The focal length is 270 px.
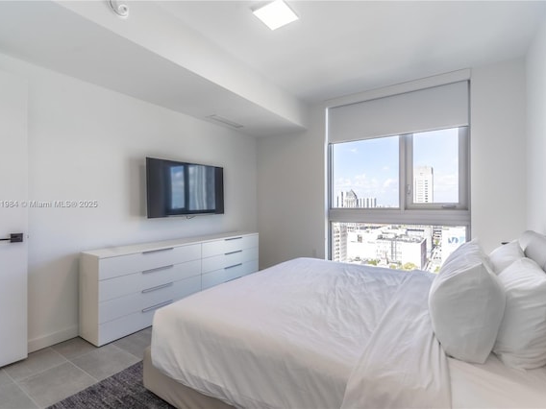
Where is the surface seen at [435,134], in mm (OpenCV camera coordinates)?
(1974, -842, 3199)

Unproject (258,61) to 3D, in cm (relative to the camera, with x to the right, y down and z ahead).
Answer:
(-15, -148, 280)

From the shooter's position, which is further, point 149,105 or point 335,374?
point 149,105

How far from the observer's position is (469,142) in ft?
9.66

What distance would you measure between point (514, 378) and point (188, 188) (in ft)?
10.4

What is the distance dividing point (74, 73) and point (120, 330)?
2.27 metres

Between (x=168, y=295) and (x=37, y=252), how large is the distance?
114 centimetres

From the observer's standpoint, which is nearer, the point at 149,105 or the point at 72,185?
the point at 72,185

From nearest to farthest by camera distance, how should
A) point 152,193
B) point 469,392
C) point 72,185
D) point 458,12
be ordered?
point 469,392 < point 458,12 < point 72,185 < point 152,193

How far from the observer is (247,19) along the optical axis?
2174 millimetres

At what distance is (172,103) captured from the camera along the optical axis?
10.0ft

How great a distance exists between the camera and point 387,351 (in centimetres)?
104

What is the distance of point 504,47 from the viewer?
8.19 ft

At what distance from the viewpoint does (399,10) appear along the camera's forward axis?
2041mm

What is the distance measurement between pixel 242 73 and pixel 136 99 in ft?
3.86

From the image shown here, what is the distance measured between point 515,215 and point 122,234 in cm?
405

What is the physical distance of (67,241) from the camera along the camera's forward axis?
8.05 ft

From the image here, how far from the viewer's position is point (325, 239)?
151 inches

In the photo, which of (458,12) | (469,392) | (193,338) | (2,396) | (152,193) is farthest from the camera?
(152,193)

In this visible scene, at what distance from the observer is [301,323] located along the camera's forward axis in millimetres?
1318

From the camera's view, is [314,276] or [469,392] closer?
[469,392]

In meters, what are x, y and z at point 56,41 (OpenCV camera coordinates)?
(-1.51, -1.13, 1.93)

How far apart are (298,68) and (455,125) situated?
1884 mm
